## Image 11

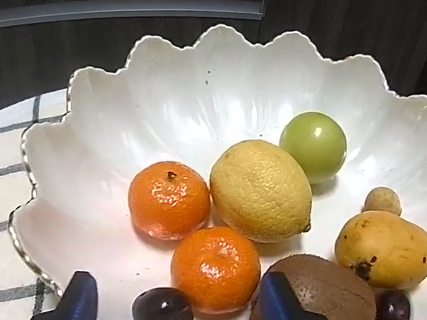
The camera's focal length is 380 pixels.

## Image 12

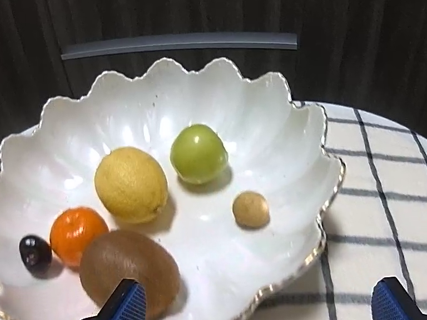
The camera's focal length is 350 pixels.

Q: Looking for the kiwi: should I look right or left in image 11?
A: right
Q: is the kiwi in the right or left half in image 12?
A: left
